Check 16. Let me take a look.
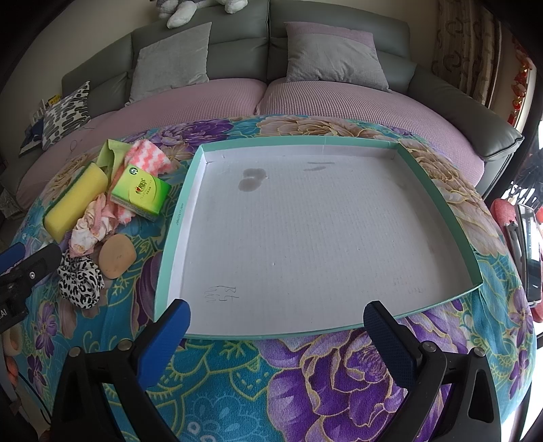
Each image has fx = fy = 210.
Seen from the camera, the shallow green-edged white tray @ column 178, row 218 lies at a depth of 0.183 m.
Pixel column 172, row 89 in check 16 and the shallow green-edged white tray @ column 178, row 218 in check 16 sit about 0.779 m from each other.
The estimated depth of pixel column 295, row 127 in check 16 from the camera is 0.331 m.
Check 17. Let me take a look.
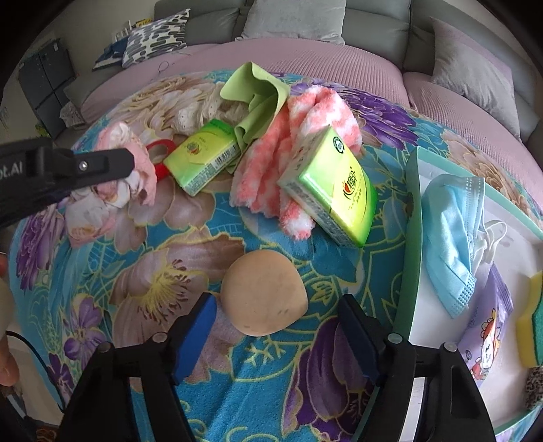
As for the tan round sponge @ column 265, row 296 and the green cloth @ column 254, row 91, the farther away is the green cloth.
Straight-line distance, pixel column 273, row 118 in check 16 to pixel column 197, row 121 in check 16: 0.163 m.
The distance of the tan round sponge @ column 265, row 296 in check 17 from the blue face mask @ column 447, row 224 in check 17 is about 0.123 m.
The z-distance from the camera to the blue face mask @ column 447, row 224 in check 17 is 0.099 m.
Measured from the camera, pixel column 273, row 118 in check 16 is 0.358 m away.
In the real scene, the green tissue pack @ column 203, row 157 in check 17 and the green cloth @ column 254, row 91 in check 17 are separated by 0.076 m, point to point.
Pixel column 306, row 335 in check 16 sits 0.131 m from the camera.
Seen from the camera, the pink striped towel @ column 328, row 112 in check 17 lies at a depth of 0.130 m.
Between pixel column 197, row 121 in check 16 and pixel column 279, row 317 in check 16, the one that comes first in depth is pixel column 279, row 317 in check 16.
